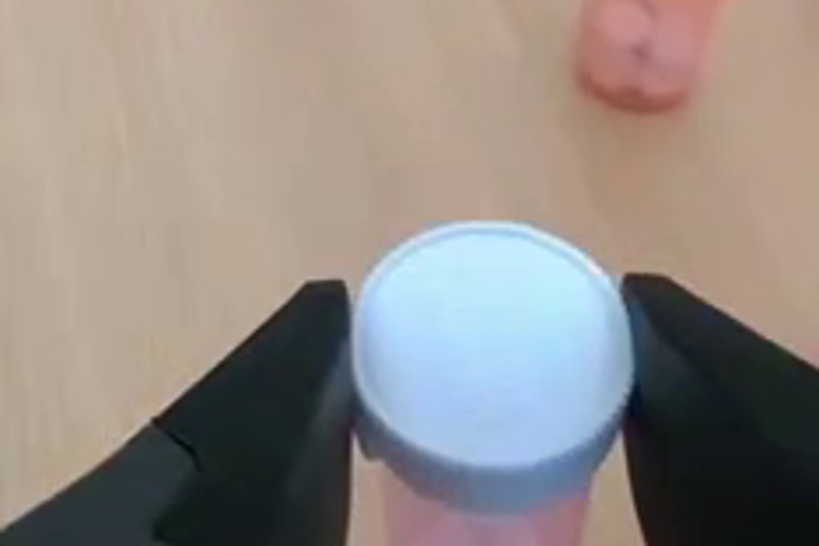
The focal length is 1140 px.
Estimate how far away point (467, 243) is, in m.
0.106
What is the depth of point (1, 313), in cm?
17.9
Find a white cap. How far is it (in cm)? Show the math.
Pixel: (491, 362)
Opposite edges: (491, 225), (491, 512)
Size in the image = 512 − 225 = 287 px
Physical size ≈ 2.6 cm
Distance = focal length × physical size / size in the image = 1140 × 2.6 / 287 = 10.3 cm
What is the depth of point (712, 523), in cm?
8.0
